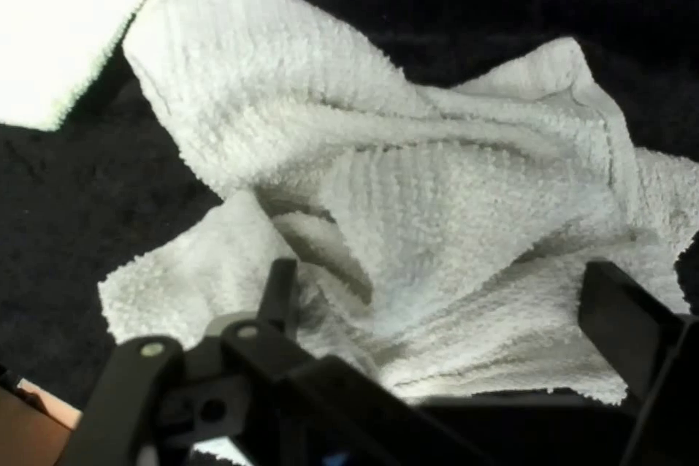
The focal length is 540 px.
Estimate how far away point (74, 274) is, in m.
0.230
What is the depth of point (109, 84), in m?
0.201
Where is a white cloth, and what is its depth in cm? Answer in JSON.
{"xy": [443, 198], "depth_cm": 15.1}
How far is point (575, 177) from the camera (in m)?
0.156
